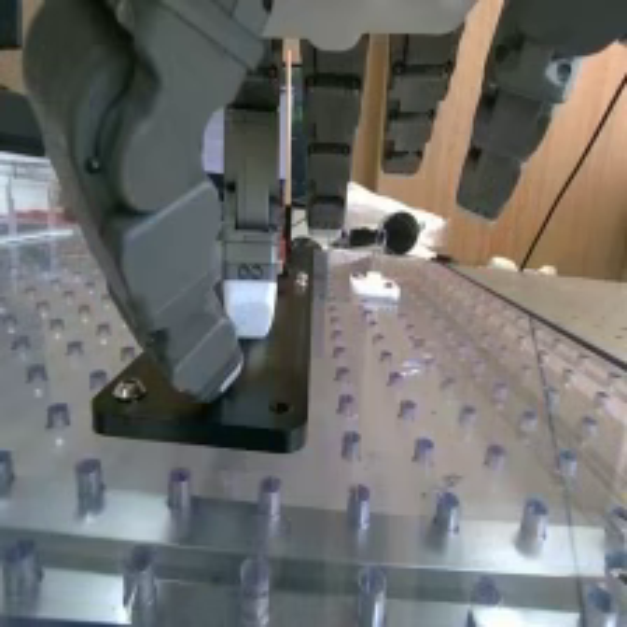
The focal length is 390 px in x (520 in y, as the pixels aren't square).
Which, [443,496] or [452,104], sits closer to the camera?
[443,496]

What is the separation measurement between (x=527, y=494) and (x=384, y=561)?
5.3 centimetres

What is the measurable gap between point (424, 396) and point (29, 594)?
137 millimetres

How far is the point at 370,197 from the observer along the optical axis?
1227 millimetres

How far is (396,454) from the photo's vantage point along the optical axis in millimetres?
126

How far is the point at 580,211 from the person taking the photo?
2.87m

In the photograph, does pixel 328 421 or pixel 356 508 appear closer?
pixel 356 508

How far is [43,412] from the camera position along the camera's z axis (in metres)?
0.13

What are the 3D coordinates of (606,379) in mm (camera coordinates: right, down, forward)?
(152, 27, 201)

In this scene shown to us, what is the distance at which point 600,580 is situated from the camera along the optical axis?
91 mm

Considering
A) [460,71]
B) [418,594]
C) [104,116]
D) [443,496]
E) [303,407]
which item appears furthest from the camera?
[460,71]

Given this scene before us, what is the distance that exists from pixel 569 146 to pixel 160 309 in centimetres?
341.0

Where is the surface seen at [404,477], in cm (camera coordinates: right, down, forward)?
(2.6, 3.8, 11.6)

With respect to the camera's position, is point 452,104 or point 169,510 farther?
point 452,104

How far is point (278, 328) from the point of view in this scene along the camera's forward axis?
0.20 m

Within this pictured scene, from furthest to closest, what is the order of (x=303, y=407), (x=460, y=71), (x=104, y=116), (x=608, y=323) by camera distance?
(x=460, y=71) → (x=608, y=323) → (x=303, y=407) → (x=104, y=116)

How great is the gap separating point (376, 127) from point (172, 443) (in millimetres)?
2953

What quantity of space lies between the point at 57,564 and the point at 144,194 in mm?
64

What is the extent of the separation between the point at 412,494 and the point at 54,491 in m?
0.10

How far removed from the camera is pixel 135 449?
0.12 m

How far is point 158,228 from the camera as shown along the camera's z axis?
0.07m

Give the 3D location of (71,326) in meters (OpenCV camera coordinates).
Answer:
(-0.128, 0.005, 0.198)

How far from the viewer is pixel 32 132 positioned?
1.26 m
